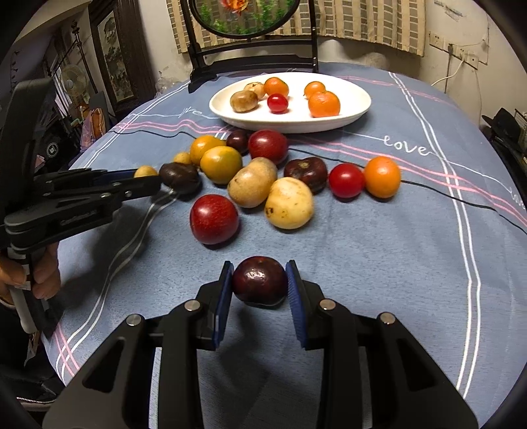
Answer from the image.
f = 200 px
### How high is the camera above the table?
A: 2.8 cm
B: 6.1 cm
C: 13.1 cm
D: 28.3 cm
C

